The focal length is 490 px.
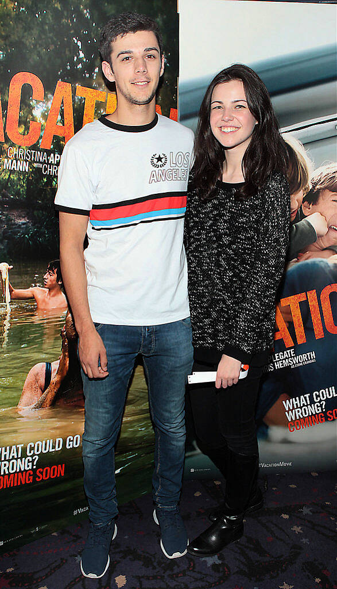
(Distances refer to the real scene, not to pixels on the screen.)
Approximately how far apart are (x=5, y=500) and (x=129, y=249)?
1080mm

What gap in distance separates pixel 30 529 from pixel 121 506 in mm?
434

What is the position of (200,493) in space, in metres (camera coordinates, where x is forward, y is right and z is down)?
(2.29, 0.15, 0.94)

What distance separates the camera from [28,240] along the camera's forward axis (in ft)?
5.93

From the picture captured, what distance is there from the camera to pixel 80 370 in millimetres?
1990

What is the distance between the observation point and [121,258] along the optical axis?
1.65 metres

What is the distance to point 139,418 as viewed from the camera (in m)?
2.15

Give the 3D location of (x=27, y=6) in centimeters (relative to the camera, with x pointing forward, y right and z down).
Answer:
(169, -49, -100)

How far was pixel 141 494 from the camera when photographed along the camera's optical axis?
225 centimetres

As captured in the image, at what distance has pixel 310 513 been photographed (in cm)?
210

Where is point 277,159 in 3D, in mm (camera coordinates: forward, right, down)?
(1636, 365, -454)

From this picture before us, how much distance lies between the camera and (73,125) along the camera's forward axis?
184cm

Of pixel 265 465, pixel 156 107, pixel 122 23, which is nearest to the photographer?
pixel 122 23

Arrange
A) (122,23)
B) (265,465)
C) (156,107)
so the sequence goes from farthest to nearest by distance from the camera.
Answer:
1. (265,465)
2. (156,107)
3. (122,23)

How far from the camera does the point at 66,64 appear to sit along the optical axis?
1.78m

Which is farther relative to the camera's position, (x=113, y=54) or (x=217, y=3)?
(x=217, y=3)

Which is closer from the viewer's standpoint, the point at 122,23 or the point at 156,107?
the point at 122,23

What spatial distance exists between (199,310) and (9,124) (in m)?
0.94

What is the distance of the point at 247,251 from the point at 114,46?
81 centimetres

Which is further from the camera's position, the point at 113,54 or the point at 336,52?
the point at 336,52

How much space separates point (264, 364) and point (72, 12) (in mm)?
1460

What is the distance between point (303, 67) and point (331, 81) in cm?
14

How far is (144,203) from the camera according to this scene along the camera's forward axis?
1.64 meters
